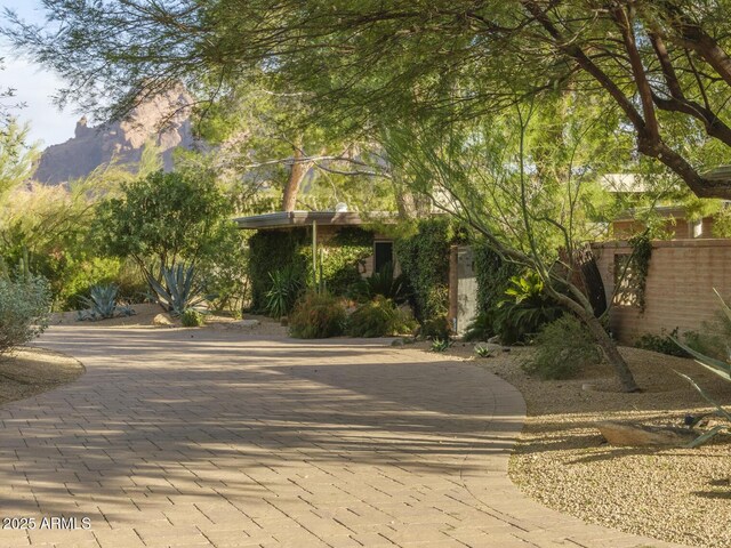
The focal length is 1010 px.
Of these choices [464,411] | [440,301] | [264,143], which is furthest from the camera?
[264,143]

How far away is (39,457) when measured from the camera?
8.49 m

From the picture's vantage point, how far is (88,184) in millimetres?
45969

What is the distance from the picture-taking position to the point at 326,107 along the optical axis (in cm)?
1115

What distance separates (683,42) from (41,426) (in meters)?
7.27

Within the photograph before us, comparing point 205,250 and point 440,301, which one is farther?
point 205,250

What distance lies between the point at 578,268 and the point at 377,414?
28.2ft

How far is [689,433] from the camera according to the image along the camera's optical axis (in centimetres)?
879

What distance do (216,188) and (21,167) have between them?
10.2 m

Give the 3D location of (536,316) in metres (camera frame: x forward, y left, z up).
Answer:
(18.20, -3.07, -0.77)

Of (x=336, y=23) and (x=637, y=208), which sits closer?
(x=336, y=23)

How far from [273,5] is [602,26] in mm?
3240

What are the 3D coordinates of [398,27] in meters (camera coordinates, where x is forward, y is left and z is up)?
(9.83, -0.32, 2.39)

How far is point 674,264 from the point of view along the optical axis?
663 inches

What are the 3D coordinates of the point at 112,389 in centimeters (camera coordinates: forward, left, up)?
(1327, 332, -152)

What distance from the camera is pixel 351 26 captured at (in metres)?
9.66

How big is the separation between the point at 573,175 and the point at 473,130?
3819mm

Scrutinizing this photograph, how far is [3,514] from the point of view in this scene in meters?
6.55

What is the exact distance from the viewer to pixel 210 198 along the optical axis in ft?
96.9

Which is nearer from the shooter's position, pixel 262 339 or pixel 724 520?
pixel 724 520

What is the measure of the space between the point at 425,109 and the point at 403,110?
268 millimetres

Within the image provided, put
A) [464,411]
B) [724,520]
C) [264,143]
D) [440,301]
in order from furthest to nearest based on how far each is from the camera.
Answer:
[264,143] → [440,301] → [464,411] → [724,520]

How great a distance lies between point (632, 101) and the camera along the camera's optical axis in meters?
13.2
